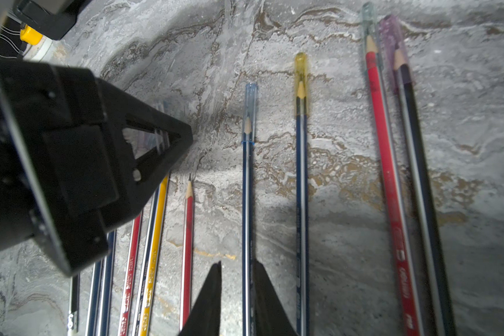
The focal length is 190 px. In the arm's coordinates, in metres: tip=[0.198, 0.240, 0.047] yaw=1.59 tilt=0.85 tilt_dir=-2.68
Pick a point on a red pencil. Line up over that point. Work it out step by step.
Red pencil: pixel (189, 203)
Where the gripper would land: (264, 262)
Error right in the picture: about -0.063 m
Error up in the picture: about 0.038 m
Picture right, in the arm's axes = (cos(yaw), sin(yaw)) = (cos(1.59), sin(1.59)) = (-0.019, 1.000)
Picture up, in the arm's axes = (-sin(yaw), cos(yaw)) = (-1.000, -0.019)
Move = error right * picture right + error up * picture up = -0.063 * (-0.019, 1.000) + 0.038 * (-1.000, -0.019) = (-0.037, -0.064) m
New position = tip + move = (0.198, 0.240) + (-0.037, -0.064) = (0.161, 0.176) m
Length of the move = sqrt((-0.037)^2 + (-0.064)^2) = 0.074 m
Lined up before moving (within 0.02 m)? 0.074 >= 0.02, so no
